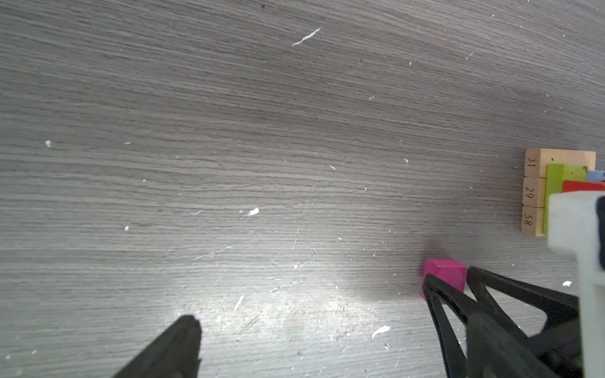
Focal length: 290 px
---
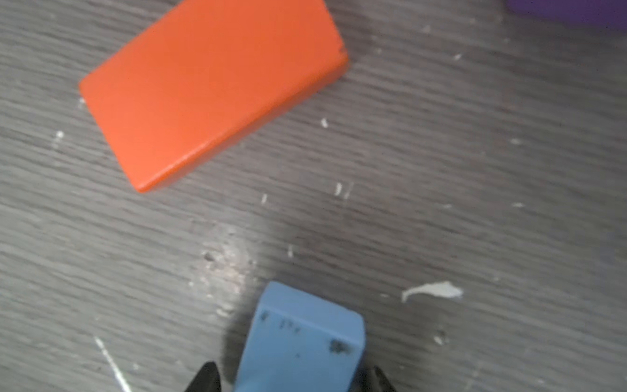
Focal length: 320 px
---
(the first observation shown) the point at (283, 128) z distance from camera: 195 mm
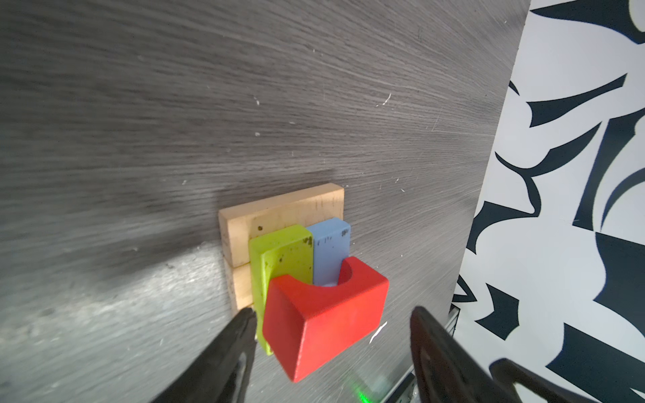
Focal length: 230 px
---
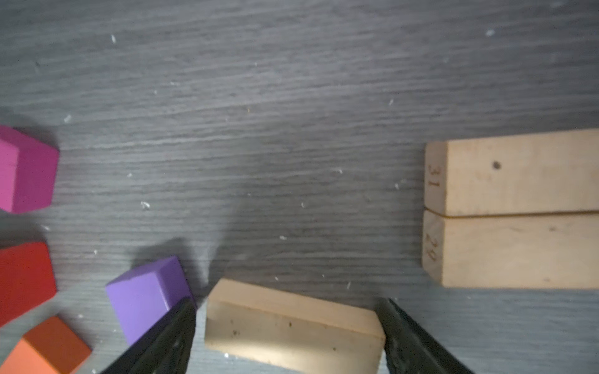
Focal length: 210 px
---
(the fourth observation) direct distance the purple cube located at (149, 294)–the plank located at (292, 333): 64 mm
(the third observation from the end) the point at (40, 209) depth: 96 mm
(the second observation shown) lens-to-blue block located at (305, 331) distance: 78 mm
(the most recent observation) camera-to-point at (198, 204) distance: 99 mm
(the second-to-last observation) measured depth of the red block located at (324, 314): 93 mm
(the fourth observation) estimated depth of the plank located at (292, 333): 86 mm
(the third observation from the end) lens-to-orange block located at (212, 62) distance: 70 mm
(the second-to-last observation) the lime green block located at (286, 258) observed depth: 110 mm
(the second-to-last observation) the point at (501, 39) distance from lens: 307 mm
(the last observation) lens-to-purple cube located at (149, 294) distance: 92 mm
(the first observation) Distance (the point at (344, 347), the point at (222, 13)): 231 mm
